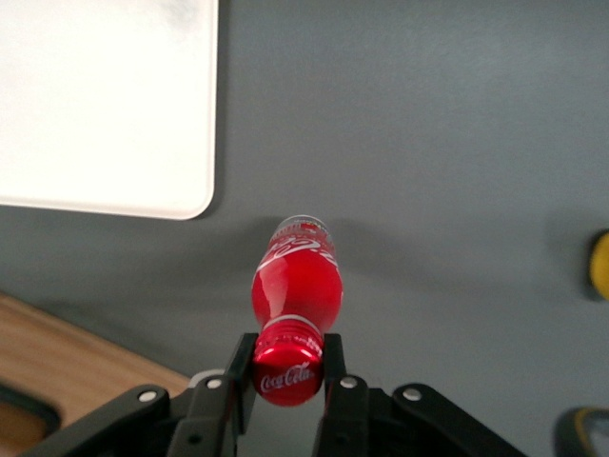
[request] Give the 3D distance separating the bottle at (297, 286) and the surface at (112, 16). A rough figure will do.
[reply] approx. 308 mm
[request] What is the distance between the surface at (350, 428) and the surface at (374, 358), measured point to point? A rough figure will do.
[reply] approx. 363 mm
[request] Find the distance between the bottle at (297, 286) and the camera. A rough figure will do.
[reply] approx. 177 mm
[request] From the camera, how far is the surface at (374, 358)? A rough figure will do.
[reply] approx. 422 mm
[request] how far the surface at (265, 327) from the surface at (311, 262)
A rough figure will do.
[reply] approx. 57 mm
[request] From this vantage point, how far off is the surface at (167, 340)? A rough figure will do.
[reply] approx. 410 mm
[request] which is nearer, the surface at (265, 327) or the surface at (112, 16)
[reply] the surface at (265, 327)
